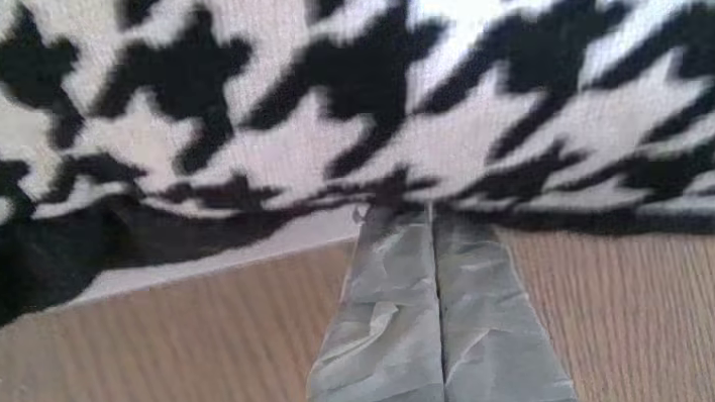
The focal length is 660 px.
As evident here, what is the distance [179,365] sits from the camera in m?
0.267

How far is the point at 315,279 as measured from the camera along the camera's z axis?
27.6cm

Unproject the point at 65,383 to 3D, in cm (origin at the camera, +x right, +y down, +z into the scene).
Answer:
(-11.8, 7.4, 26.2)

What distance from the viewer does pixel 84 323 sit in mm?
263

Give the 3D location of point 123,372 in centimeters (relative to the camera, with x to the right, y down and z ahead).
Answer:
(-9.5, 7.0, 26.5)

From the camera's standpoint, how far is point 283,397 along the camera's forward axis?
0.272 m

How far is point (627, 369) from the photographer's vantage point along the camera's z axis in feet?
0.948

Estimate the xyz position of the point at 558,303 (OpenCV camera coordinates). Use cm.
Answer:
(8.9, 4.5, 28.7)

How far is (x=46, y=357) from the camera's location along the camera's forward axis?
0.857ft

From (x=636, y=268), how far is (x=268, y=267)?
16.3 centimetres

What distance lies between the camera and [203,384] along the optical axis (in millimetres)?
268

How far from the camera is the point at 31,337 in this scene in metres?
0.261

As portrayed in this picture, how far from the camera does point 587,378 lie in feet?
0.949
